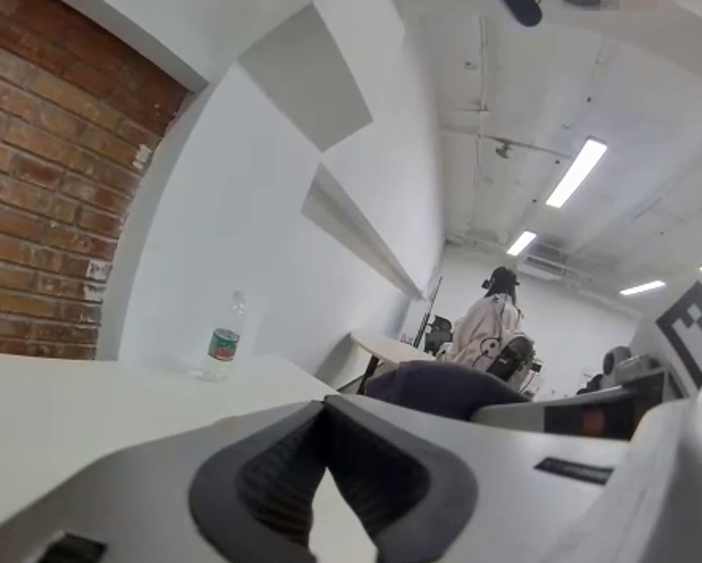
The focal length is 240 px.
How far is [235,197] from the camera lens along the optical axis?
507 millimetres

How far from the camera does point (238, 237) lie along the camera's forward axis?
0.553 meters

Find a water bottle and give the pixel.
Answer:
(224, 333)

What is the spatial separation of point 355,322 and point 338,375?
567mm

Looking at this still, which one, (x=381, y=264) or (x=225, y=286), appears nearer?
(x=225, y=286)

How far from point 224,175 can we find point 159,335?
397mm

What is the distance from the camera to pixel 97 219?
1.156ft

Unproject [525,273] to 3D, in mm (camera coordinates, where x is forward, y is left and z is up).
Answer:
(4264, -3451, 153)

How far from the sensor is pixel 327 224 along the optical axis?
49.35 inches

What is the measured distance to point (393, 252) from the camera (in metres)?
1.928

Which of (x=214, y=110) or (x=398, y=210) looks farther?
(x=398, y=210)

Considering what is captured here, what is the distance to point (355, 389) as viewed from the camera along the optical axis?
2.609 meters

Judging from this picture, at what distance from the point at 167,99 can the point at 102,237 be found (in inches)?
14.94

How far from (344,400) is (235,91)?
0.610 metres

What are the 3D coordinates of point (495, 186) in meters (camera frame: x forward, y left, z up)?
(2.978, -2.016, 1.294)

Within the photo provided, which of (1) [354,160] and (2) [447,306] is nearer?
(1) [354,160]

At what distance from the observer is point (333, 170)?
882 millimetres

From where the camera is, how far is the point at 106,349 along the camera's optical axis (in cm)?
35.3
